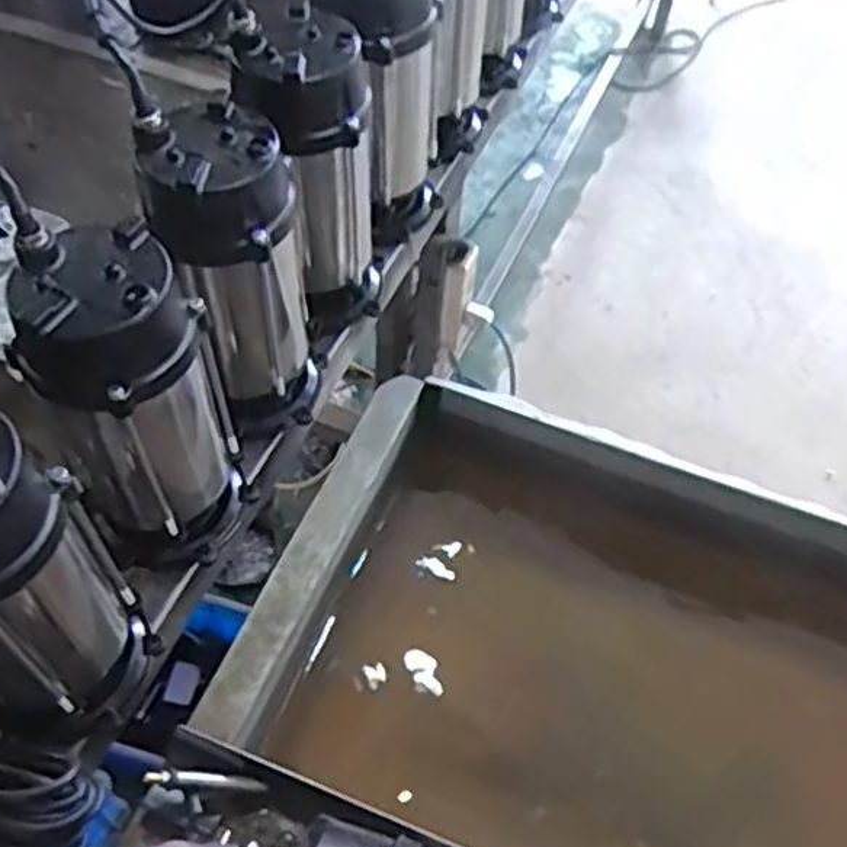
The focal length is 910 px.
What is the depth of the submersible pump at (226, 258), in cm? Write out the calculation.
Endpoints: (185, 104), (289, 417)
Physical size ≈ 29.0 cm
Size in the image = √((289 − 185)² + (417 − 104)²) = 330 px
Distance from the camera = focal length × physical size / size in the image = 910 × 29.0 / 330 = 80.0 cm
